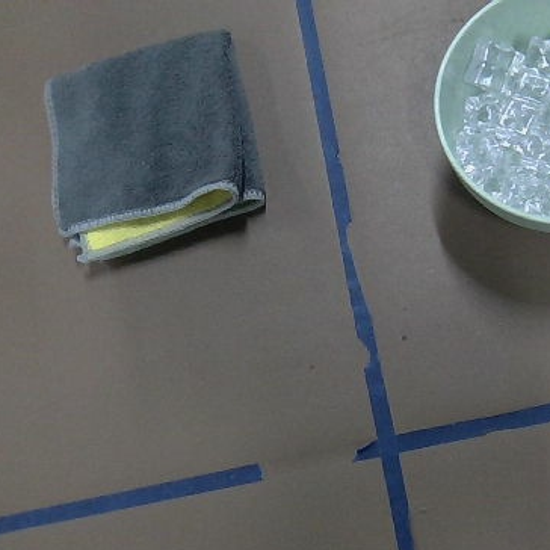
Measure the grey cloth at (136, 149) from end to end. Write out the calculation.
True size ≈ 12.5 cm
Edges: (53, 170), (251, 122)
Size in pixels = sqrt((251 - 53)^2 + (170 - 122)^2) = 204 px
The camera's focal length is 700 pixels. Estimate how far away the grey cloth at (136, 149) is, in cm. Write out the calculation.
Depth = focal length * true size / size in pixels = 700 * 12.5 / 204 = 42.9 cm
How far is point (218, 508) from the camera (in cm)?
38.7
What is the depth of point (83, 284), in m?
0.42
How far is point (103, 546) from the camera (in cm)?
39.3
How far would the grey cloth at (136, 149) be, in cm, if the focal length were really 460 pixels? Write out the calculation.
Depth = focal length * true size / size in pixels = 460 * 12.5 / 204 = 28.2 cm
